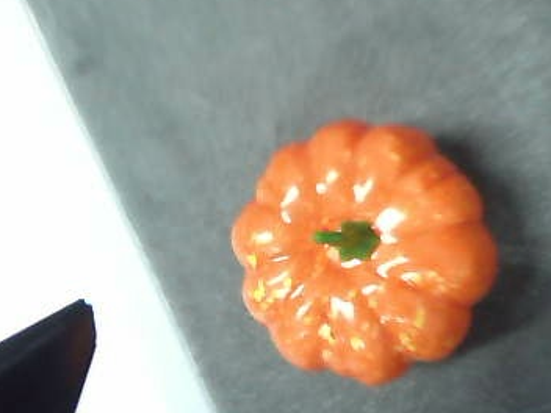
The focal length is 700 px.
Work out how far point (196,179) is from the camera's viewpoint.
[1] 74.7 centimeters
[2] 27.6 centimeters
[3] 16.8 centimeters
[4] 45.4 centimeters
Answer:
[2]
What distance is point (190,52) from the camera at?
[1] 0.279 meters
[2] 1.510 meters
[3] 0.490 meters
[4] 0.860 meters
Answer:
[1]
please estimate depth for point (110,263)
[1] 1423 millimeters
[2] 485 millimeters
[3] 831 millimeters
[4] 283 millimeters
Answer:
[4]
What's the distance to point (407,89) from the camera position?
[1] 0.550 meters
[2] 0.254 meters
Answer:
[2]
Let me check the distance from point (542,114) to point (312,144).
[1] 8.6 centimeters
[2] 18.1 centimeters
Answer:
[1]
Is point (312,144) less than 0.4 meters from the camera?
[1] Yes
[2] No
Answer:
[1]
